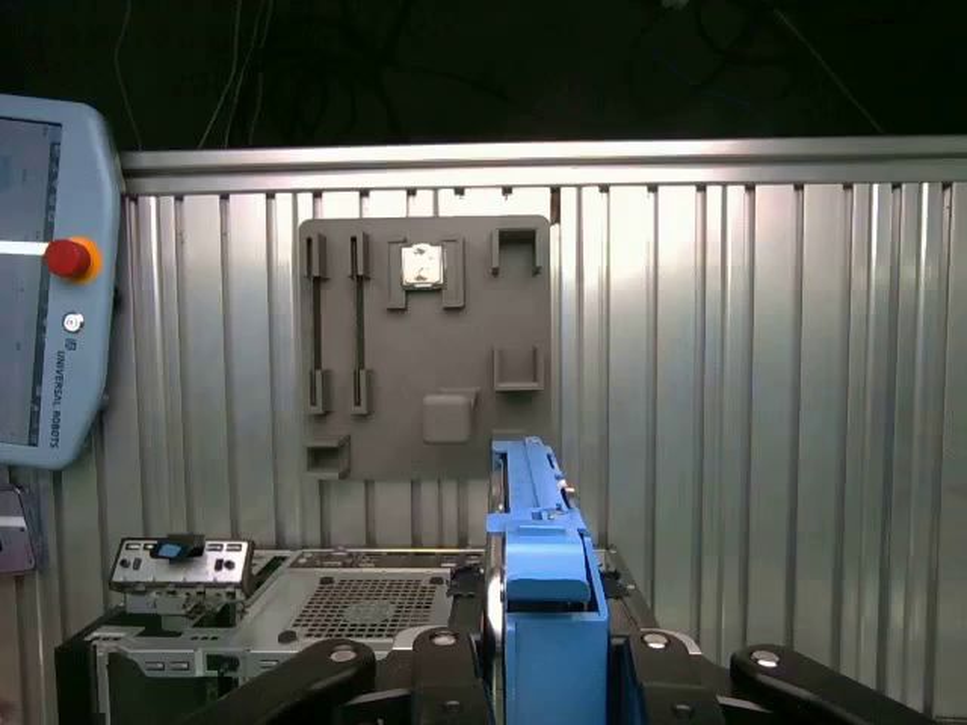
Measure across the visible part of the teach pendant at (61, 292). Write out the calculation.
True span ≈ 29.2 cm
Opposite edges: (61, 101), (61, 467)
Span in the image = 467 − 101 = 366 px
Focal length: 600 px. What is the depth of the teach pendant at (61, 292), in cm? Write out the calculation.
Distance = focal length × true span / span in the image = 600 × 29.2 / 366 = 47.9 cm
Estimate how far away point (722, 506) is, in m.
0.503
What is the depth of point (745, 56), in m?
1.279
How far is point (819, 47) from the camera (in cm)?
127.3
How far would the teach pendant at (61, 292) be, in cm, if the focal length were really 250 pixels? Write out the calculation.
Distance = focal length × true span / span in the image = 250 × 29.2 / 366 = 19.9 cm
